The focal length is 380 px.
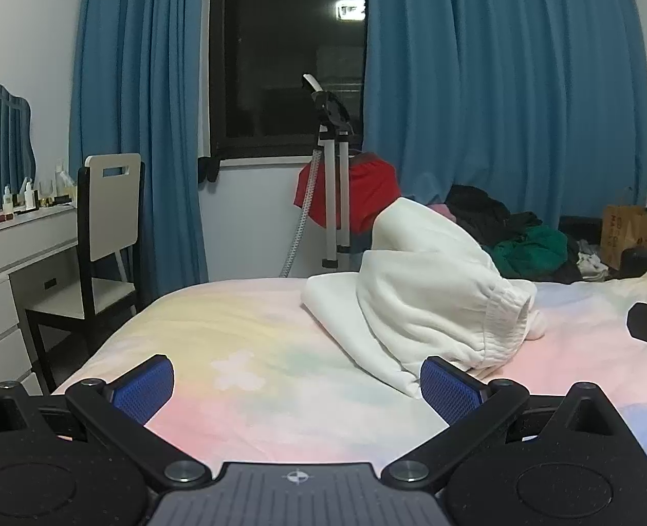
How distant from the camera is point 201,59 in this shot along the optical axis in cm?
167.1

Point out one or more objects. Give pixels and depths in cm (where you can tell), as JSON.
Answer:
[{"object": "pastel bedsheet", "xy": [243, 336], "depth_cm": 54.3}, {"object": "crumpled white fleece garment", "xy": [428, 300], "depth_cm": 44.4}, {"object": "chair", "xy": [105, 243], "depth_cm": 122.6}, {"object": "tripod", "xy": [336, 177]}]

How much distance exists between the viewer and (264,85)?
1782mm

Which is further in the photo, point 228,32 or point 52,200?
point 228,32

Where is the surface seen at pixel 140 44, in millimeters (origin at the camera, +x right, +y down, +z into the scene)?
(-933, -1151, 1597)

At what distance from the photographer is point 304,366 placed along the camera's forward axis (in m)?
0.474

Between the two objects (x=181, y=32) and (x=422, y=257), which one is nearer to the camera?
(x=422, y=257)

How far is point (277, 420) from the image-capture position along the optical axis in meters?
0.377

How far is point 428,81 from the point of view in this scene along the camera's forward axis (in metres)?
1.498

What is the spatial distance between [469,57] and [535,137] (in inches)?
18.36

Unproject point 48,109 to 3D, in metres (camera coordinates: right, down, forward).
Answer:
(-1.422, -0.815, 1.502)

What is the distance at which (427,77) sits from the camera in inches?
58.82

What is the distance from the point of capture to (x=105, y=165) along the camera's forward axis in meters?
1.141

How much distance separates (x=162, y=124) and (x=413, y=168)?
1205 millimetres

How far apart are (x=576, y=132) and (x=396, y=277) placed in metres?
1.624

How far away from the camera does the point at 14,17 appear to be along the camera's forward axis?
107.6 cm

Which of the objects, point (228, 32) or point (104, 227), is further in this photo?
point (228, 32)

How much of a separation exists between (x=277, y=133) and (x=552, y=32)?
1.480m
